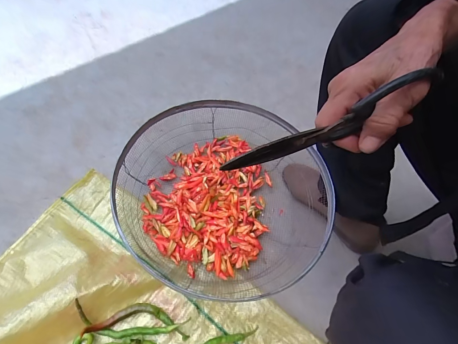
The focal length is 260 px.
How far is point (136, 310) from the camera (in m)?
0.465
